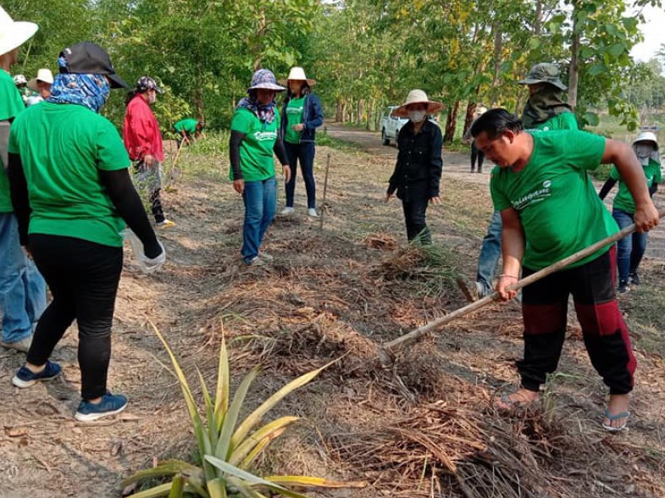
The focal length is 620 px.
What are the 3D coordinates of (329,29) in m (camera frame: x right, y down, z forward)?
(-0.17, -11.06, 31.20)

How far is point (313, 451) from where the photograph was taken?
110 inches

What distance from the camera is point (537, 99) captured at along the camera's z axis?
4.56 metres

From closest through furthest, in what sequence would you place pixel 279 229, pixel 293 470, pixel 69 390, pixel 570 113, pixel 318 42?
1. pixel 293 470
2. pixel 69 390
3. pixel 570 113
4. pixel 279 229
5. pixel 318 42

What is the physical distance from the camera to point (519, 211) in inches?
125

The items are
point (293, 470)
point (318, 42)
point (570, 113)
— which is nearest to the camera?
point (293, 470)

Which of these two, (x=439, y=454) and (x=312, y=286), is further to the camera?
(x=312, y=286)

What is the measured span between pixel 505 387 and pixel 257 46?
13.4 meters

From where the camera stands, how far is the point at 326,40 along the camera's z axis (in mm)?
30599

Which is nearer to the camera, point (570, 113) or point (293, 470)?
point (293, 470)

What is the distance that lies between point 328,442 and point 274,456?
388 mm

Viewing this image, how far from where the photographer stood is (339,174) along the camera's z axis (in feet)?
44.7

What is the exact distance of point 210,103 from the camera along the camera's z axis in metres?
16.1

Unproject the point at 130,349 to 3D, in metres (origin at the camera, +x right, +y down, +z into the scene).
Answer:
(-1.30, 0.65, 3.96)

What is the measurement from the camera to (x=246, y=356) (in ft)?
11.9

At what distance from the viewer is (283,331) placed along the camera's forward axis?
382cm

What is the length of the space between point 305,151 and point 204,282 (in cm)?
309

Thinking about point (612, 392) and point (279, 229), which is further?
point (279, 229)

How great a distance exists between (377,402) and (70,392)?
1641mm

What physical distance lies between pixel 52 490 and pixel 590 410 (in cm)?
282

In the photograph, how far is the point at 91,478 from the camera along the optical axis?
2.57 m

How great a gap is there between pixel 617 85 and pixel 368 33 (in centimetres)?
1643

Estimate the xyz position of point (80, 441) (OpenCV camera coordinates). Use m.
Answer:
(-1.17, 0.89, 2.83)
